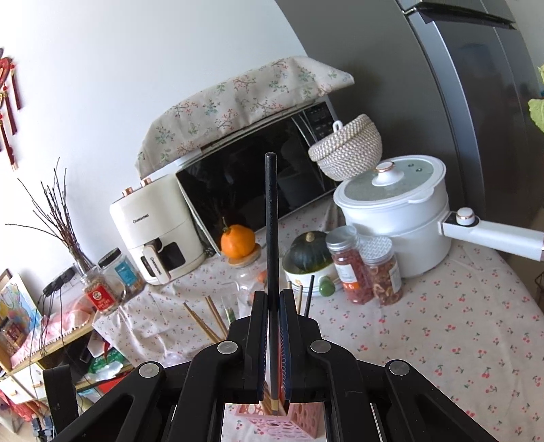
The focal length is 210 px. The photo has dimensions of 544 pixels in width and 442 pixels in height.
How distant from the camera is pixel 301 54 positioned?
86.9cm

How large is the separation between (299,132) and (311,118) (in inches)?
2.09

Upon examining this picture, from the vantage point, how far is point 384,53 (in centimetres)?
51.7

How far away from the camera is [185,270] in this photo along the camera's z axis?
72.3 centimetres

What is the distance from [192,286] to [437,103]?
85.2 centimetres

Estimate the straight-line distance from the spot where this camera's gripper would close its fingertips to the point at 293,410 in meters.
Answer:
0.198

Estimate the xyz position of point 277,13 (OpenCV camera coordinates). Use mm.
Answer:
(20, -923, 789)

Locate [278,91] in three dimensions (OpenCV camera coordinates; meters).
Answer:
(0.014, -0.350, 0.576)

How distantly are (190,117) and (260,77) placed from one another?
204 mm

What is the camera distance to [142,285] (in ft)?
2.397

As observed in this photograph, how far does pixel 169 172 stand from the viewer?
2.411 ft

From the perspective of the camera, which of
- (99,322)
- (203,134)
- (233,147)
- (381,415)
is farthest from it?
(99,322)

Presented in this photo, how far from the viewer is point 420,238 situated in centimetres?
39.0

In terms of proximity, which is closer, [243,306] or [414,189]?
[414,189]

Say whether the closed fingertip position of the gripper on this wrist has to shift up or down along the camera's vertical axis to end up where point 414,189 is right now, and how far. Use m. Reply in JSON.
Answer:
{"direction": "up", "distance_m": 0.103}

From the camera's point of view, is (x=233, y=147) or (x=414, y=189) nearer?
(x=414, y=189)

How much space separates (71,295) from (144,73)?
99.6 cm

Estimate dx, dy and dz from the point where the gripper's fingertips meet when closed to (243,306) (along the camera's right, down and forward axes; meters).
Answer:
(-0.079, 0.164, 0.499)

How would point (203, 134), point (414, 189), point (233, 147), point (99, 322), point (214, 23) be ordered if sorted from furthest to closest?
point (214, 23)
point (99, 322)
point (233, 147)
point (203, 134)
point (414, 189)

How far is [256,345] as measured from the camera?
3.15 inches

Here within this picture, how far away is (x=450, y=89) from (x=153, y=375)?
66.9 cm

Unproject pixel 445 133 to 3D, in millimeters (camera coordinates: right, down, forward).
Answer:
(437, -243, 495)

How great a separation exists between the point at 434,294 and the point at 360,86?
26.31 inches

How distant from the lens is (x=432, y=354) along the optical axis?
28.9 centimetres

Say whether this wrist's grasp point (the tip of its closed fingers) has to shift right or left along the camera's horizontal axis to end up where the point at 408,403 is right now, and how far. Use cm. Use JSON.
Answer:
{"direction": "right", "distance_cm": 3.5}

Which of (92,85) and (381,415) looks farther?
(92,85)

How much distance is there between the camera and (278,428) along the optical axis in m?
0.252
